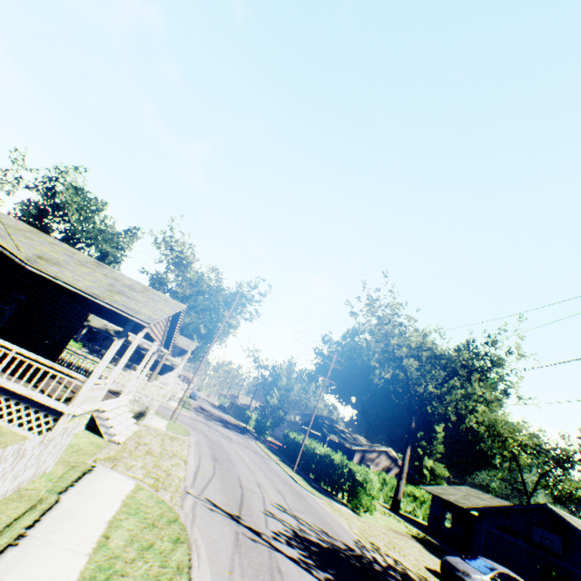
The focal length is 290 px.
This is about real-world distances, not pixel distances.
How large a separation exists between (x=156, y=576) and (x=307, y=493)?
1745 centimetres

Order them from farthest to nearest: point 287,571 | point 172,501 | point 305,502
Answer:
point 305,502 > point 172,501 > point 287,571

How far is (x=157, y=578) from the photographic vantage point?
5.32 m

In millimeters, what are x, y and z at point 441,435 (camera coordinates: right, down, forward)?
(33056, 31666, 63531)

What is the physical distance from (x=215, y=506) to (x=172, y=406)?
26300 mm

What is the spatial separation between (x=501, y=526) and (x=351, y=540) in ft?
49.5

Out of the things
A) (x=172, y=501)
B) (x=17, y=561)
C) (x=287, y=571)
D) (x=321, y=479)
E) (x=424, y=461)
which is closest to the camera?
(x=17, y=561)

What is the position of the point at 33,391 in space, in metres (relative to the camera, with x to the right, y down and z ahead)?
(-8.18, 3.22, 9.23)

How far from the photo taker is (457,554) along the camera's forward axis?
78.8ft

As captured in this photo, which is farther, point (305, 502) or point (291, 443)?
point (291, 443)

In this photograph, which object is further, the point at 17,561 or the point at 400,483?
the point at 400,483

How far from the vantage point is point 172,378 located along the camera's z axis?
51.7m

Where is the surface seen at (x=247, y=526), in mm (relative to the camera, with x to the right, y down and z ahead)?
(-1444, 7918, 9727)

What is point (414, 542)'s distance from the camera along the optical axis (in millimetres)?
20594

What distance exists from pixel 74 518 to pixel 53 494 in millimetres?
957

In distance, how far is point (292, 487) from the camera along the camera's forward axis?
19875 millimetres

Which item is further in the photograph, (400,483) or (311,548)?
(400,483)

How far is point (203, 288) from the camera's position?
145ft

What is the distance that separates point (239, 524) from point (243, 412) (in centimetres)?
6560

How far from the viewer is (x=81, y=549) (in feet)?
17.0

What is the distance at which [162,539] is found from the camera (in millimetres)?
6605

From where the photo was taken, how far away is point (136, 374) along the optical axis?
16.7 metres

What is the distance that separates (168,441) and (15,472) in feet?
38.6
